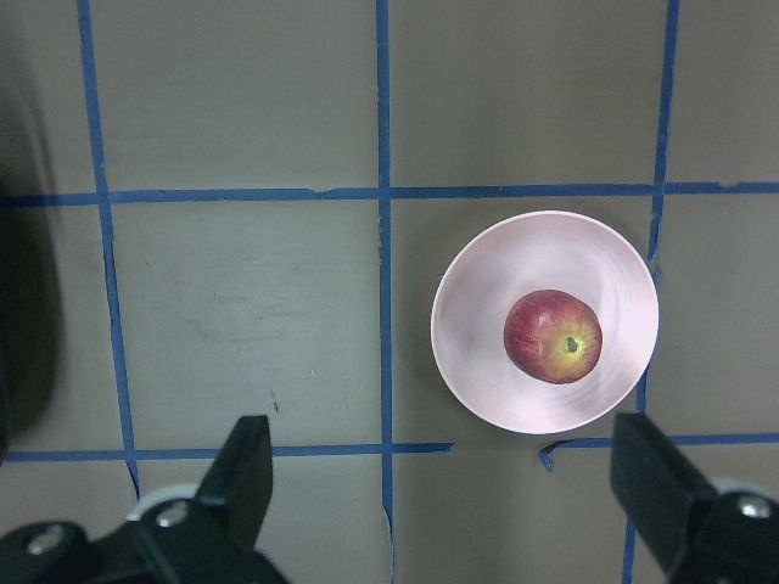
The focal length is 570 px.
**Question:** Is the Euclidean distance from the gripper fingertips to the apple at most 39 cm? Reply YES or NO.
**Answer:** YES

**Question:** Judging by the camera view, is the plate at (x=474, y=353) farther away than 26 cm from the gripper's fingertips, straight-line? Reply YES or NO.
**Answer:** YES

